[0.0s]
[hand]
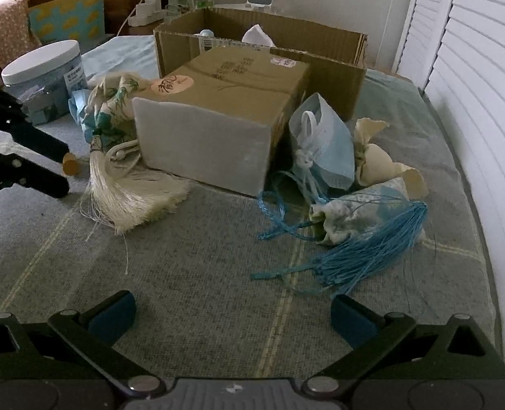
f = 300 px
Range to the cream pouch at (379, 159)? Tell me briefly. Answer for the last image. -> Roughly 20.0 cm from the viewpoint.
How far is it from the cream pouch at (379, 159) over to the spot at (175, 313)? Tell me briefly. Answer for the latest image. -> Estimated: 16.5 cm.
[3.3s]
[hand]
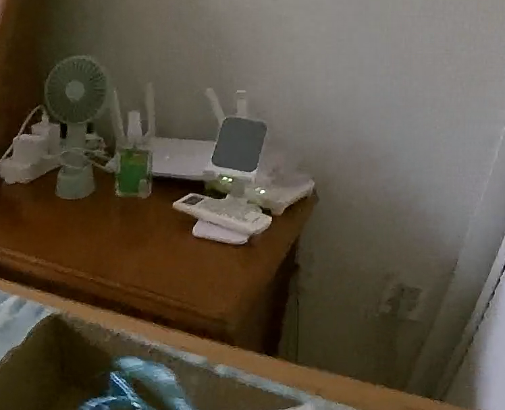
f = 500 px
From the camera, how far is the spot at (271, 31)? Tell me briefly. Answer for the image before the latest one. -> Approximately 36.6 cm.
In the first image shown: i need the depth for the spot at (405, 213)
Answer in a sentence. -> It's roughly 16.4 cm from the lens.
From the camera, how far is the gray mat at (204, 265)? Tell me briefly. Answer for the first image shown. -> 16.6 cm or so.
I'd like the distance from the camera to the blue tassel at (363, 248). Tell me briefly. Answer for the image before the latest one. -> 16.3 cm.
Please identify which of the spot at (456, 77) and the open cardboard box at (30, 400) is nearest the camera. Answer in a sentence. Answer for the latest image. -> The nearer one is the open cardboard box at (30, 400).
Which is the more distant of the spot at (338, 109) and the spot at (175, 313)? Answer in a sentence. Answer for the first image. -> The spot at (338, 109) is the more distant one.
